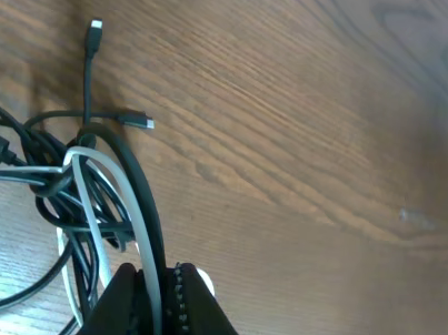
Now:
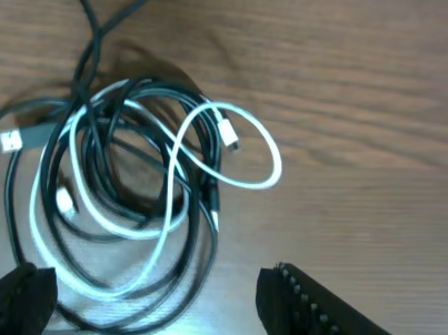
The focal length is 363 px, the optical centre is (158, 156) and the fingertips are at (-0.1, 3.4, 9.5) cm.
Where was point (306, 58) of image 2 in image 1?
[216, 90]
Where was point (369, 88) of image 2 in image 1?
[252, 130]
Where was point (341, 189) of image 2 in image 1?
[210, 202]
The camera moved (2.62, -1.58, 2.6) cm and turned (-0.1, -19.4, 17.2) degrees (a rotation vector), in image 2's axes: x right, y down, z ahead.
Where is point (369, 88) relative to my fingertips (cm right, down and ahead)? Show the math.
In image 1: (252, 130)
Lens distortion: small, but the shift is too small to rely on once the turn is undone
Depth ~ 27.5 cm
Right of the camera ~ 16.2 cm
Down from the camera ~ -5.3 cm
Offset = (right, down, depth) - fingertips = (16.2, -5.3, 27.5) - (-0.1, 3.4, 9.5) = (16.3, -8.7, 18.0) cm
Would the fingertips close on that exact spot? no
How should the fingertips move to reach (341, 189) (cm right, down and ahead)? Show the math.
In image 1: (210, 202)
Lens distortion: small
With the camera's turn undone = (210, 202) rotated by (0.1, 19.4, -17.2) degrees = (359, 167)
Parallax in y = 167 - 189 = -22 px
Pixels from centre = 167 - 156 = 11 px
Depth = (focal length * move down - pixels from centre * move ahead) / parallax = (363 * (-1.58) - 11 * 2.6) / (-22) = (-573.54 - 28.6) / (-22) = -602.14 / (-22) = 27.4 cm
Right of the camera ~ 14.0 cm
Down from the camera ~ 2.5 cm
Offset = (right, down, depth) - fingertips = (14.0, 2.5, 27.4) - (-0.1, 3.4, 9.5) = (14.1, -0.9, 17.9) cm
Would the fingertips close on that exact spot? no
